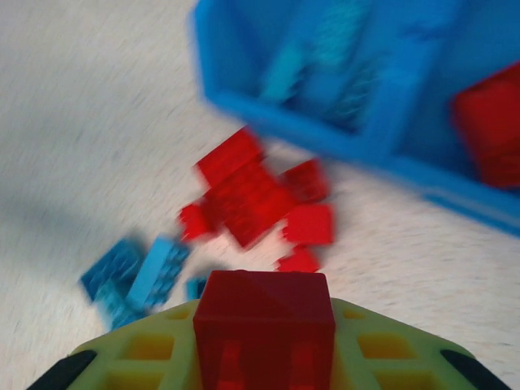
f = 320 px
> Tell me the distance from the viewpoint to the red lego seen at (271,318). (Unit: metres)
It's 0.070m away.
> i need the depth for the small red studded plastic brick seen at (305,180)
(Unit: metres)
Close to 0.268m.
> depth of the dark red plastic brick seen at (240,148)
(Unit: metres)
Maybe 0.296m.
